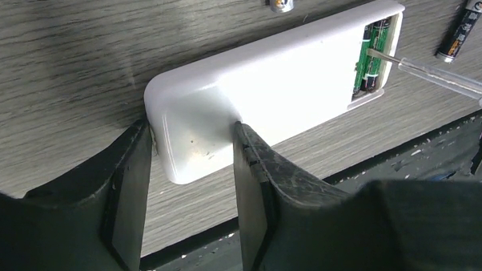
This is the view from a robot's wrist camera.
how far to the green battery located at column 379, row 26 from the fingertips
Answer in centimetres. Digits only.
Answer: 10.3
